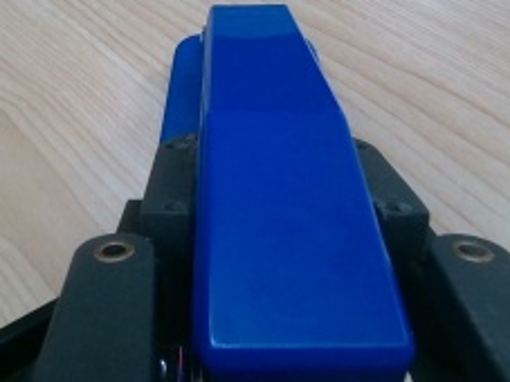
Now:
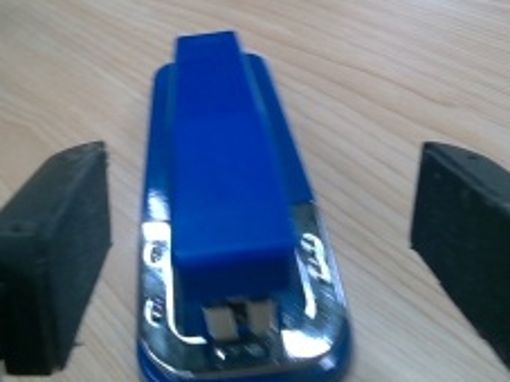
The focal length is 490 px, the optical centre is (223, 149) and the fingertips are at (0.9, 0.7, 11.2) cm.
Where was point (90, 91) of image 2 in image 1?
[88, 71]
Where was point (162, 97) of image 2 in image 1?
[189, 84]
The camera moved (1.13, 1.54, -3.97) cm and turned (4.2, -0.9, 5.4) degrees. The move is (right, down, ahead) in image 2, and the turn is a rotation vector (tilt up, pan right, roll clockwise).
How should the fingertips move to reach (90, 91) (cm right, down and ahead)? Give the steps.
Same point in image 1: (88, 71)
Lens distortion: small
Corrected for the turn = (88, 71) rotated by (-4.2, 0.9, -5.4) degrees = (92, 120)
Parallax in y = 120 − 91 = 29 px
Pixels from centre = 120 − 149 = -29 px
Depth = (focal length × move down − pixels from centre × move ahead) ÷ parallax = (490 × 1.54 − (-29) × (-3.97)) ÷ 29 = (754.6 − 115.13) ÷ 29 = 639.47 ÷ 29 = 22.1 cm
Right of the camera = (x − centre x) × depth ÷ focal length = (90 − 223) × 22.1 ÷ 490 = -6.0 cm
Down from the camera = (y − centre y) × depth ÷ focal length = (91 − 149) × 22.1 ÷ 490 = -2.6 cm
Offset = (right, down, depth) − fingertips = (-6.0, -2.6, 22.1) − (0.9, 0.7, 11.2) = (-6.9, -3.3, 10.9) cm
Would the fingertips close on that exact spot? no
